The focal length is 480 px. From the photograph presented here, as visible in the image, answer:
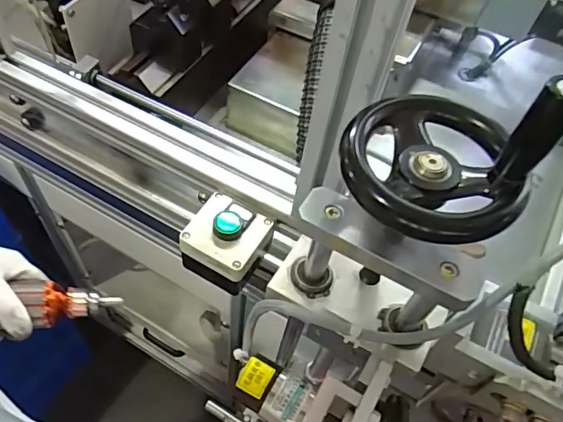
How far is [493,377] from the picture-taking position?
1.048 feet

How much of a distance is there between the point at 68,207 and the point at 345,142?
2.058 feet

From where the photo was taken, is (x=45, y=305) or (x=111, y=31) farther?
(x=111, y=31)

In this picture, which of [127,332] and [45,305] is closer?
[45,305]

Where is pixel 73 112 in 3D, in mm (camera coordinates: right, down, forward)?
(-246, -114, 546)

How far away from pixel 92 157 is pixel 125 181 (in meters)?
0.06

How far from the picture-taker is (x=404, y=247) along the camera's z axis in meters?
0.29

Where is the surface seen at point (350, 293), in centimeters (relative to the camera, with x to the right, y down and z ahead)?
(4.8, 6.2, 35.8)

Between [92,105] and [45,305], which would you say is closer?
[45,305]

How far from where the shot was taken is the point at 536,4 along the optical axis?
73.8 centimetres

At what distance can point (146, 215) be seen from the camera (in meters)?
0.65

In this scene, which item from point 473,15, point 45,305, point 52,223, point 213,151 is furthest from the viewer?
point 52,223

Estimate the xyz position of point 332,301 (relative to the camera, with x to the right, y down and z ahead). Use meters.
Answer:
(0.035, 0.067, 0.352)

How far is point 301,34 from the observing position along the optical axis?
74.5 centimetres

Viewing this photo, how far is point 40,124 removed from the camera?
0.64m

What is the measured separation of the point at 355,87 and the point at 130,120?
0.30 m

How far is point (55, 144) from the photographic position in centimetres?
64.6

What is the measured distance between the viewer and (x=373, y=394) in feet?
1.02

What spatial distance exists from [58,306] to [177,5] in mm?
412

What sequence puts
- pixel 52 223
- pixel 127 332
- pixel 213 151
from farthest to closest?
pixel 127 332
pixel 52 223
pixel 213 151

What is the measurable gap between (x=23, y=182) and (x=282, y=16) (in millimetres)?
508

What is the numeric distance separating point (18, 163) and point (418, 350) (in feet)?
2.24

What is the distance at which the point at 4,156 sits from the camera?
29.46 inches
